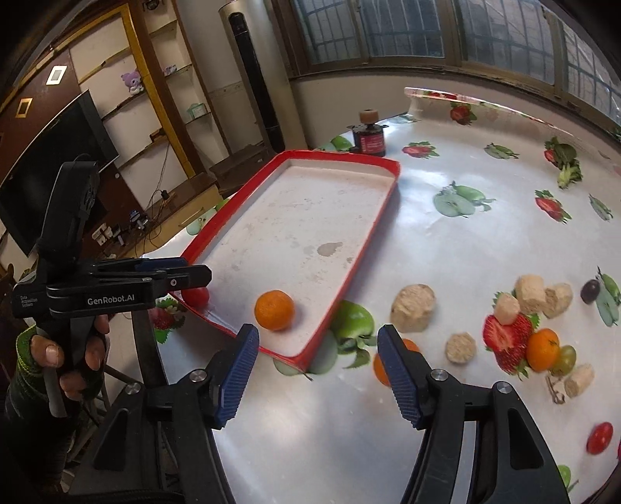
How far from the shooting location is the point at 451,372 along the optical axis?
0.492ft

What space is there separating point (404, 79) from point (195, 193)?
162.4 centimetres

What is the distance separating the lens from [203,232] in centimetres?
28.7

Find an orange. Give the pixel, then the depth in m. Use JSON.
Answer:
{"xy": [274, 310], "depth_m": 0.191}

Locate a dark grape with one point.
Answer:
(589,290)

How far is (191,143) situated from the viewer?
157.0 centimetres

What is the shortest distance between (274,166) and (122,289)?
32.6 cm

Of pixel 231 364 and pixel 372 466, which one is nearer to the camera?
pixel 231 364

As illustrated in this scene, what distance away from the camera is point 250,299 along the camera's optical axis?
23.6 centimetres

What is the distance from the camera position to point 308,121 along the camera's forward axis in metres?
1.896

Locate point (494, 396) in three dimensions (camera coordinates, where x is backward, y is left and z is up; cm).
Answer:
(-5.9, -6.4, -4.7)

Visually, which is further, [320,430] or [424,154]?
[424,154]

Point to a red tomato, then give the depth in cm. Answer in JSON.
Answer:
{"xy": [196, 296], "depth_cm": 22.8}

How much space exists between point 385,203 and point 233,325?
0.676ft

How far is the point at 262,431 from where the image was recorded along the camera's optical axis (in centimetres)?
15.2

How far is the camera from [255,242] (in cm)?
28.9

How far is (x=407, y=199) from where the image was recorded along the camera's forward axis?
29.6 cm

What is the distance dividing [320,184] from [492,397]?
33.5cm

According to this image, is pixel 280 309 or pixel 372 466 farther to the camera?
pixel 280 309

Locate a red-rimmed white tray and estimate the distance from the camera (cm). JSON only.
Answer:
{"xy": [304, 239], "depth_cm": 27.6}

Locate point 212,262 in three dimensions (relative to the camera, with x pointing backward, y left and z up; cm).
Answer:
(-28.5, 13.3, 0.5)
